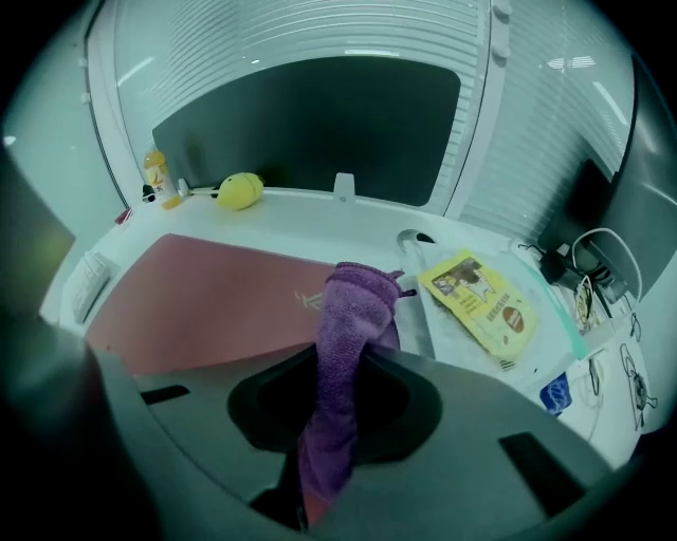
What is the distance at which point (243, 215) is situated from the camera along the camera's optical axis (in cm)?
26.9

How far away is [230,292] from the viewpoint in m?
0.155

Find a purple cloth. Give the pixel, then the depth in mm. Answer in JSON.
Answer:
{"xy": [348, 339], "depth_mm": 82}

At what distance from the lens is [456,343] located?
0.282 feet

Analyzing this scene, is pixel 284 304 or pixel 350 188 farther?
pixel 350 188

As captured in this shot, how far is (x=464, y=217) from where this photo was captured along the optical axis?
0.894 ft

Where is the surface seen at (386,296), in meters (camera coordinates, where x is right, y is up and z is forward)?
(0.031, -0.019, 0.101)

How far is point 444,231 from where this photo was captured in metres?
0.249

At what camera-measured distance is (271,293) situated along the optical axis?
0.518ft

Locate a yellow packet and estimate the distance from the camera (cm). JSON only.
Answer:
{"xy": [482, 301], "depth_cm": 9.8}

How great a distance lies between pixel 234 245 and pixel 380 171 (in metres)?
0.262

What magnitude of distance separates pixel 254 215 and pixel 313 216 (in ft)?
0.371

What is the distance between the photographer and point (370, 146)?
22.0 cm

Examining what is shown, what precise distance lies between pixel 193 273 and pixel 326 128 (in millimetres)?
296

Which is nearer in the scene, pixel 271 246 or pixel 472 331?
pixel 472 331

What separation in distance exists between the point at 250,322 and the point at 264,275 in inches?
2.28

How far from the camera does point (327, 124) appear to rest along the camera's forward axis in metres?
0.207

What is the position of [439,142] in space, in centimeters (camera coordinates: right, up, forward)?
(15.4, 19.3, 18.4)

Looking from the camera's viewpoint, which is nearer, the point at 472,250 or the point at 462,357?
the point at 462,357
